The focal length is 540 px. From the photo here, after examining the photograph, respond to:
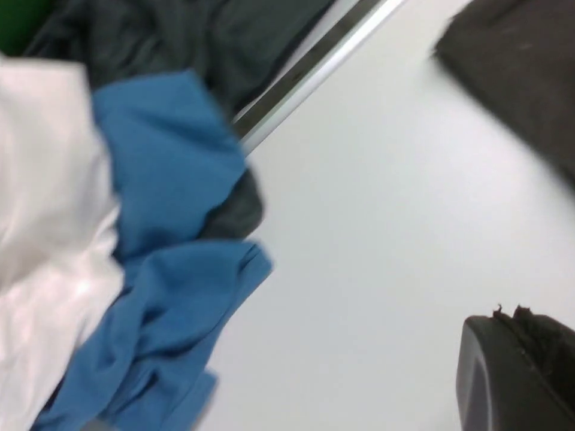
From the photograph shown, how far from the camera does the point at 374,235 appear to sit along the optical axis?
0.313 meters

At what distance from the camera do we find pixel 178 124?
30.2 cm

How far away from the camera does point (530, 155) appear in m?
0.293

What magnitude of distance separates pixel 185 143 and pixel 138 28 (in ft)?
0.255

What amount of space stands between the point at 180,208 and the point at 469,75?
7.05 inches

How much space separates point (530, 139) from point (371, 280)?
116 mm

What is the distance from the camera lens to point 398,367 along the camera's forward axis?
29.9 centimetres

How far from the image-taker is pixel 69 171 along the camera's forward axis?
0.928 ft

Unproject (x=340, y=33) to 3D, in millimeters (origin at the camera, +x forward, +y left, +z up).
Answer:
(334, -33, 112)

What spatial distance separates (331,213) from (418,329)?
0.274ft

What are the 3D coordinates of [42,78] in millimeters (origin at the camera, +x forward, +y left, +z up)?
(269, 119, 67)

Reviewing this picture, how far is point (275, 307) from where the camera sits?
32.4 centimetres

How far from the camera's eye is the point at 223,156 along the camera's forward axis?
314mm

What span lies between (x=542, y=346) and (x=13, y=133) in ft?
0.851

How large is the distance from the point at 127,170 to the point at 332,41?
5.76 inches

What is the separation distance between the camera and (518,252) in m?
0.288

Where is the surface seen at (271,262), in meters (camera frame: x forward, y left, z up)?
(0.328, 0.010, -0.029)

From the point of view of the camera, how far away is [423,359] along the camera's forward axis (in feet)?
0.969
